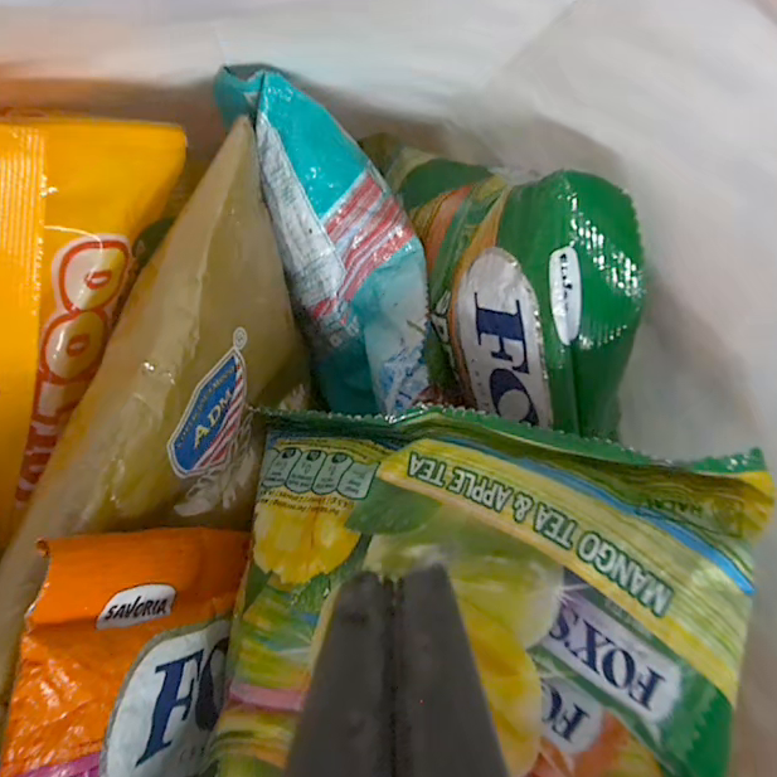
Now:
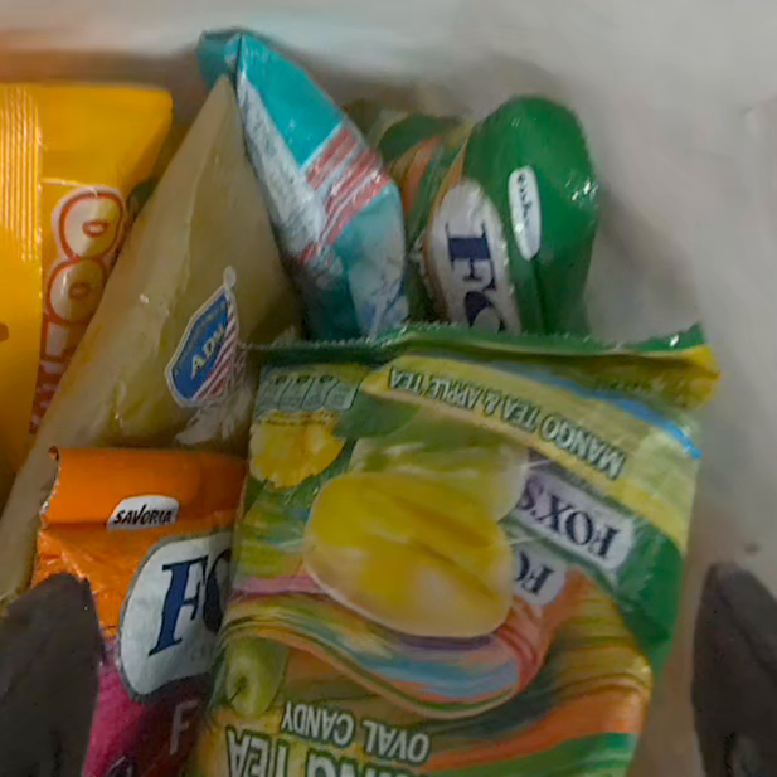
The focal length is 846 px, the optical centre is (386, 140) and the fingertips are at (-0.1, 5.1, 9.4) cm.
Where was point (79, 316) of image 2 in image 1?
[76, 373]
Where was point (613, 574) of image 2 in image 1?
[656, 728]
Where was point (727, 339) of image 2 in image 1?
out of view
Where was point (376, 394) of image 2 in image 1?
[394, 482]
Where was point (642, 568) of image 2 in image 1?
[689, 725]
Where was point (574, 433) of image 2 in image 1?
[615, 557]
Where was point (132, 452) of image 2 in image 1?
[128, 537]
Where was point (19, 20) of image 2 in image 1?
[25, 52]
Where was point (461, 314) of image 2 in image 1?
[486, 391]
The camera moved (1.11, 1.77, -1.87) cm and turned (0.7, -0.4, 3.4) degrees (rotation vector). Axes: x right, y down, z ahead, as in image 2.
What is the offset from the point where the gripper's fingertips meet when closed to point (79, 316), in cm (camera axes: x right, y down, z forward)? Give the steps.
Same point in image 1: (76, 373)
Lens distortion: small
Without the rotation = (76, 373) rotated by (-0.7, 0.4, -3.4) degrees = (96, 401)
Parallax in y = 401 − 316 = 85 px
Pixels from centre = 401 − 140 = 261 px
Depth = (focal length × move down − pixels from centre × move ahead) ÷ parallax = (846 × 1.77 − 261 × (-1.87)) ÷ 85 = (1497.42 − (-488.07)) ÷ 85 = 1985.49 ÷ 85 = 23.4 cm
Right of the camera ≈ -8.5 cm
Down from the camera ≈ 4.6 cm
Offset = (right, down, depth) − fingertips = (-8.5, 4.6, 23.4) − (-0.1, 5.1, 9.4) = (-8.4, -0.5, 14.0) cm
Between the fingers? no
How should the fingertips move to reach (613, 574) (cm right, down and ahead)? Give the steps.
Same point in image 1: (656, 728)
Lens distortion: small
Without the rotation = (656, 728) rotated by (-0.7, 0.4, -3.4) degrees = (700, 727)
Parallax in y = 727 − 574 = 153 px
Pixels from centre = 727 − 140 = 587 px
Depth = (focal length × move down − pixels from centre × move ahead) ÷ parallax = (846 × 1.77 − 587 × (-1.87)) ÷ 153 = (1497.42 − (-1097.69)) ÷ 153 = 2595.11 ÷ 153 = 17.0 cm
Right of the camera ≈ 4.6 cm
Down from the camera ≈ 8.2 cm
Offset = (right, down, depth) − fingertips = (4.6, 8.2, 17.0) − (-0.1, 5.1, 9.4) = (4.7, 3.1, 7.6) cm
Between the fingers? no
